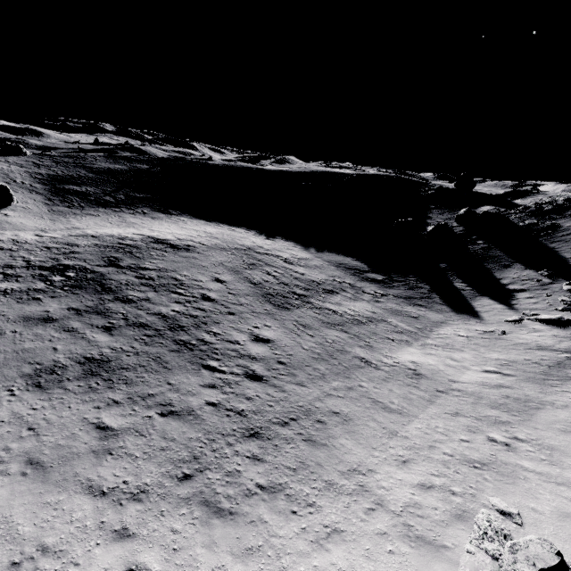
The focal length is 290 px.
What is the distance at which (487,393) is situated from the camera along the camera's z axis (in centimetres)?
1428

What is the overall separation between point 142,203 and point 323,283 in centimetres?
3282

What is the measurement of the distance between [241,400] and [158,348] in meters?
5.54

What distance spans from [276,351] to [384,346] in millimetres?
7293

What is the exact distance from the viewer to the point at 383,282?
28.2 meters

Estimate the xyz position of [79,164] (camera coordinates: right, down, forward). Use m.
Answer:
(-37.07, -21.79, 51.47)

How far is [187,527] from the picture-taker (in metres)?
7.95

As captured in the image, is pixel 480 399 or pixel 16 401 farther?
pixel 480 399

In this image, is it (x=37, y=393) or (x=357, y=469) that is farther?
(x=37, y=393)

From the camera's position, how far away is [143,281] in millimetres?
20812

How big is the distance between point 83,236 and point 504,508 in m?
34.5

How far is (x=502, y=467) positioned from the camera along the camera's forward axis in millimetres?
10297

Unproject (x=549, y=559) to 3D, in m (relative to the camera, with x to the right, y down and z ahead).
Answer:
(6.80, 7.07, 7.36)

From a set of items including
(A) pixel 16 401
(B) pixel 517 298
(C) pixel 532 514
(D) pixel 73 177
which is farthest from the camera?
(D) pixel 73 177

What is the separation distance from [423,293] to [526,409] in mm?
13749

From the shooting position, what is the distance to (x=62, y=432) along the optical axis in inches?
395

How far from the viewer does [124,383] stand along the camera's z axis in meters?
12.5

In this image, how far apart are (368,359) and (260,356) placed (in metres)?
6.42

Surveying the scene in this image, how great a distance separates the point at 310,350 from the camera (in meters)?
16.8

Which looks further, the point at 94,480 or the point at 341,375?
the point at 341,375

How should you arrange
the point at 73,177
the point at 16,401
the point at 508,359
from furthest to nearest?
the point at 73,177
the point at 508,359
the point at 16,401

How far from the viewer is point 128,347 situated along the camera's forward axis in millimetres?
14656

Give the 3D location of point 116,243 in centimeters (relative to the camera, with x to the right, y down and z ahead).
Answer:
(-1602, -401, 2705)
